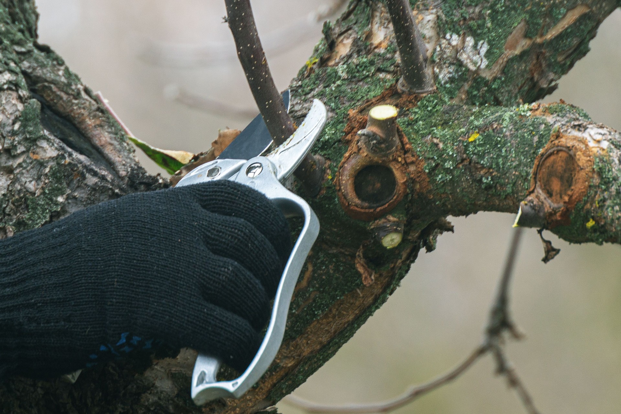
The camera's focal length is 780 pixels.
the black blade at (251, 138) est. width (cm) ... 2.0
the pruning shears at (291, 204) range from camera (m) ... 0.475
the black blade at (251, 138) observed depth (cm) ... 52.9
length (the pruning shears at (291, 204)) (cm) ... 18.7
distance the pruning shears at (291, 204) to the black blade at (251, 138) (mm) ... 76
